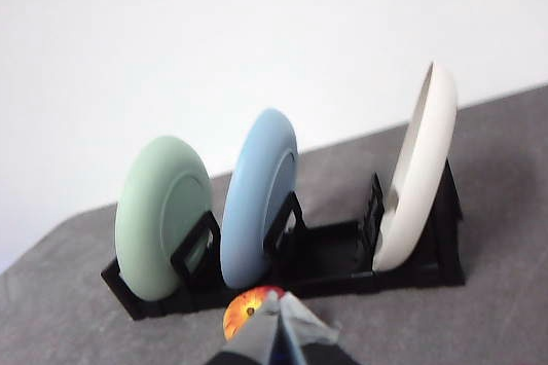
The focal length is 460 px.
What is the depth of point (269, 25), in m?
0.75
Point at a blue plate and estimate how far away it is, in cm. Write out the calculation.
Pixel: (262, 183)
Endpoints: (229, 285), (284, 116)
Size in the image = √((284 − 229)² + (285 − 116)²) = 178 px
True size ≈ 17.8 cm
Depth = focal length × true size ÷ size in the image = 460 × 17.8 ÷ 178 = 46.0 cm
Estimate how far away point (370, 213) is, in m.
0.48
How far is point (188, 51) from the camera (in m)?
0.80
